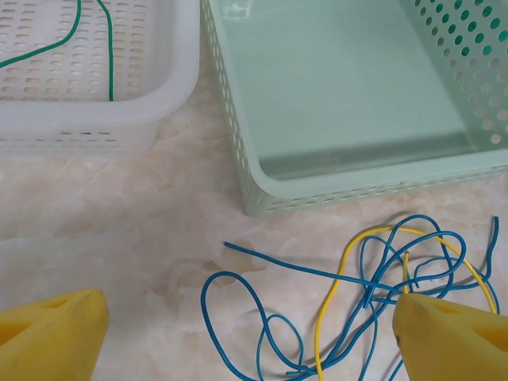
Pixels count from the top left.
Input: From the camera's perspective on the wrist, up or down to point at the white basket @ (57, 111)?
Output: up
Input: How far ahead of your fingertips is the white basket @ (57, 111), counting only the way the gripper faces (cm)? Roughly is fine. Leave out the unit.
Output: 7
Input: Please estimate how far the pale green basket @ (357, 99) lies ahead of the gripper tips along its pointing axis. Use cm. Roughly is fine. Leave out the unit.
Output: 24
Input: Calculate the gripper-frame translation, excluding approach, that aligns the gripper with the pale green basket @ (357, 99). Use cm. Roughly is fine. Leave out the unit. Positive means right and down.
Output: [10, -2]
Input: Which way to the white basket @ (57, 111) from the tool tip, left or right?
Output: left
